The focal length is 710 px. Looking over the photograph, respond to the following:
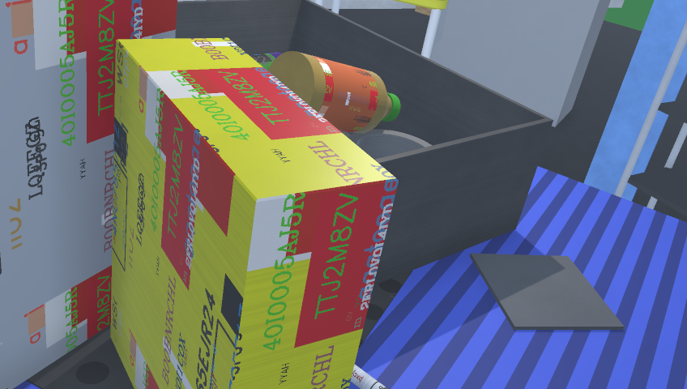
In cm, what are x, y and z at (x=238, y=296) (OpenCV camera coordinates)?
(-4.2, 4.1, 28.3)

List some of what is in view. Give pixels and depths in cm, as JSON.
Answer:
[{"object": "box", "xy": [236, 224], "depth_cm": 27.5}, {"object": "tile", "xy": [544, 292], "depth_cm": 61.2}, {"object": "bottle", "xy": [337, 91], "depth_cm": 63.7}]

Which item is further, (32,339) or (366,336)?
(366,336)

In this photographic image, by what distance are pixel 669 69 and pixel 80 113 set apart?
1657 mm

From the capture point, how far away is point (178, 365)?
0.360m

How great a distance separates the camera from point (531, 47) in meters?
2.678

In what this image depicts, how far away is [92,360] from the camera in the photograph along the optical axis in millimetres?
458

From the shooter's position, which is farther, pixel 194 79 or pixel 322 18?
pixel 322 18

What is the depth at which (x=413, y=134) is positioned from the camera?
0.779 m

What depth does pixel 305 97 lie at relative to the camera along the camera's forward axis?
62.0 cm

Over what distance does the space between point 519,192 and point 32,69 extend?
46.2 centimetres

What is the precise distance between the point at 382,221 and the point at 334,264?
2.7 cm

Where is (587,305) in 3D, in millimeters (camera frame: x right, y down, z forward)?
(210, 96, 607)

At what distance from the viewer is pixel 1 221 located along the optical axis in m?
0.368

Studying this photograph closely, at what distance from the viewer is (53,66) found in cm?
36.0

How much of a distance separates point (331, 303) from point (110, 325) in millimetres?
241

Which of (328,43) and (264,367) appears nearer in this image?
(264,367)

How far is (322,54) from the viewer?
86.6cm
